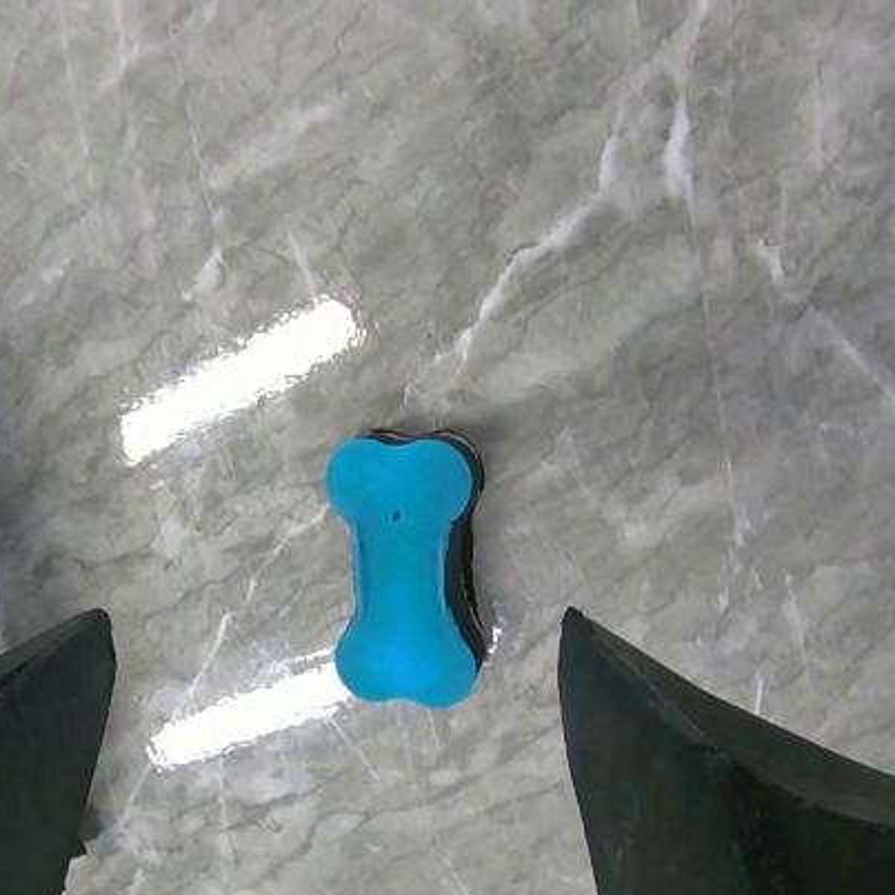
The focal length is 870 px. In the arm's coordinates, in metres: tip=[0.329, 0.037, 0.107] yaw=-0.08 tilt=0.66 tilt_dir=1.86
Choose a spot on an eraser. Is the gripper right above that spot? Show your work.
Eraser: at (405, 571)
Where the gripper would land: (426, 523)
Error right in the picture: about -0.005 m
Error up in the picture: about -0.013 m
Picture right, in the arm's axes = (cos(yaw), sin(yaw)) = (cos(-0.08), sin(-0.08)) = (0.997, -0.080)
Picture up, in the arm's axes = (-sin(yaw), cos(yaw)) = (0.080, 0.997)
Move = error right * picture right + error up * picture up = -0.005 * (0.997, -0.080) + (-0.013) * (0.080, 0.997) = (-0.006, -0.013) m
Target = tip + move = (0.329, 0.037) + (-0.006, -0.013) = (0.323, 0.024) m
Distance to move = sqrt((-0.006)^2 + (-0.013)^2) = 0.014 m
Lined up (within 0.02 m)? 0.014 < 0.02, so yes
